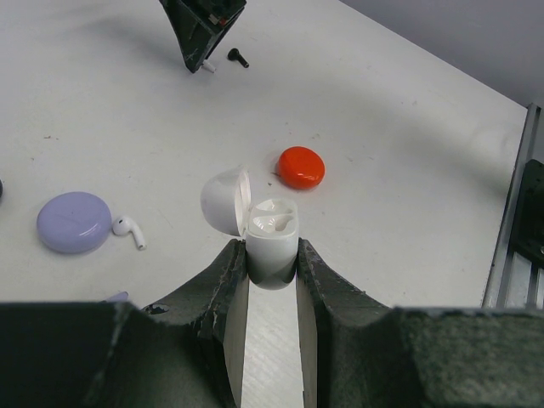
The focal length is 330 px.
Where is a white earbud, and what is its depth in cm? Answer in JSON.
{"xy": [128, 229], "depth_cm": 26.4}
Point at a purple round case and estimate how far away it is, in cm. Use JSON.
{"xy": [74, 223], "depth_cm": 24.0}
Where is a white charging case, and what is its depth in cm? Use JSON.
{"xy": [274, 238], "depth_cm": 12.0}
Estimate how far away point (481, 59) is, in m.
0.625
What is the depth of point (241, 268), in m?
0.113
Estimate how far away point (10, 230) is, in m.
0.244
